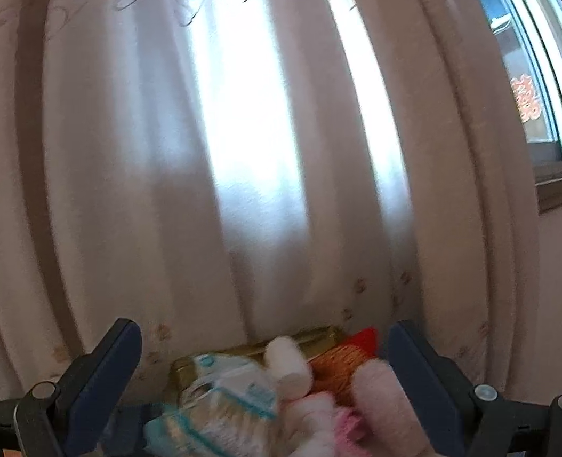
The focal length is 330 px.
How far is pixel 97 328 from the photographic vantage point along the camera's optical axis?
322 mm

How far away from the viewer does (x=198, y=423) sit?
140 mm

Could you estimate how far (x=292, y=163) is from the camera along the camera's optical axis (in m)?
0.37

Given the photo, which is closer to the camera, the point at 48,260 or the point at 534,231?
the point at 48,260

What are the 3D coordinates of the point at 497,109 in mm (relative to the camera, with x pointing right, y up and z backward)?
(282, 152, -336)

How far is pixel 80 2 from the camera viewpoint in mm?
276

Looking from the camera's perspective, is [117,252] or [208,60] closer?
[117,252]

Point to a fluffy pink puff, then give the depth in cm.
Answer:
[385, 402], 19.2 cm

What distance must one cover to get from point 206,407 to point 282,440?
0.10 metres

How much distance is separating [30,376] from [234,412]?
32.9cm

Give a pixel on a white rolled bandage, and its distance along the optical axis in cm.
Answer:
(286,368), 25.3 cm

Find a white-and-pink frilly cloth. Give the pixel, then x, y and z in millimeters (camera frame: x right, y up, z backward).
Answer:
[321,450], at (27, -137, -168)

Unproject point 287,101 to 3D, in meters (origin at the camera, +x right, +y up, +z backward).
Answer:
(0.008, 0.146, -0.359)

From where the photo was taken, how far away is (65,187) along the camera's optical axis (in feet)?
0.98

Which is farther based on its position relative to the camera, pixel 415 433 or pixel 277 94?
pixel 277 94

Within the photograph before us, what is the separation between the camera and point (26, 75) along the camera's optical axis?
27.6 cm

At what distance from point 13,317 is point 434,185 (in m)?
0.49

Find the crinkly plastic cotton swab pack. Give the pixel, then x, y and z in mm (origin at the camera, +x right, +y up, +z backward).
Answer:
(222, 429), at (-28, -100, -139)

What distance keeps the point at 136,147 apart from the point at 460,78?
34.0 centimetres

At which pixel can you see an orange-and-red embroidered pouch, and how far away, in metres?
[339,362], 0.277 metres

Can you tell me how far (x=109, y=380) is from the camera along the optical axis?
76 millimetres

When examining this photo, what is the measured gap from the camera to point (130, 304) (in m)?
0.33
